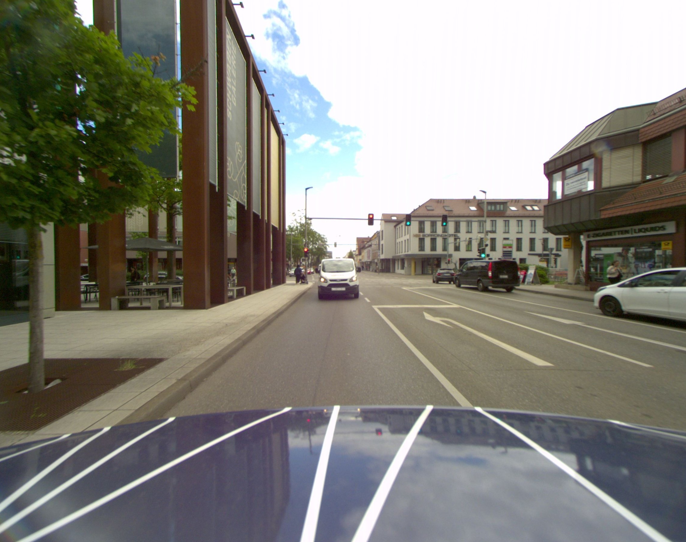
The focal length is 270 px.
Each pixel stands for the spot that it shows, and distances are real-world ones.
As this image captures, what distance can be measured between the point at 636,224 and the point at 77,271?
23.0 metres

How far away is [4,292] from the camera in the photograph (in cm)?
694

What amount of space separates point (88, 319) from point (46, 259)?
199cm

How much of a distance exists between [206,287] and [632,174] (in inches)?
734

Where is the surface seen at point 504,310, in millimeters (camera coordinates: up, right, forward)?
(-1481, 6106, 10552)

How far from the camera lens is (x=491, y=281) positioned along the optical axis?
15.3 m

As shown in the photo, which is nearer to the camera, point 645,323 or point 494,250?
point 645,323

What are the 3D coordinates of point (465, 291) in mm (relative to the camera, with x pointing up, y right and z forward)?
(-1338, 7845, 17841)

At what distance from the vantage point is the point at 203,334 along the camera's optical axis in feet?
21.3

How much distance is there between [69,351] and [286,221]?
2039 centimetres

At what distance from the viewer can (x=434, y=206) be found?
5141cm

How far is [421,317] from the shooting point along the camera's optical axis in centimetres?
906

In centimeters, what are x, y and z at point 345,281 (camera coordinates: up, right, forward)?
(-52, 8, 1334)

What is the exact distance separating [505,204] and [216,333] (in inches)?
2196

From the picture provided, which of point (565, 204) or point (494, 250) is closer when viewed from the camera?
point (565, 204)

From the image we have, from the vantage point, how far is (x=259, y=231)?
1688 cm

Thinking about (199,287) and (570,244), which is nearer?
(199,287)

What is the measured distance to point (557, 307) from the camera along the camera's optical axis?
37.5 ft

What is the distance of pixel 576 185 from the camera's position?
1479cm

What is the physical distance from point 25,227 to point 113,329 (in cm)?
511

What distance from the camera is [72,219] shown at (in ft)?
11.8

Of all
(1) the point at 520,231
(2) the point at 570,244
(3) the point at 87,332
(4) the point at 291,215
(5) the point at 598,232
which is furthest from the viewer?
(4) the point at 291,215

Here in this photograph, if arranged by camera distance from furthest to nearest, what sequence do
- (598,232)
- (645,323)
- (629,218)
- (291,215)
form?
(291,215)
(598,232)
(629,218)
(645,323)
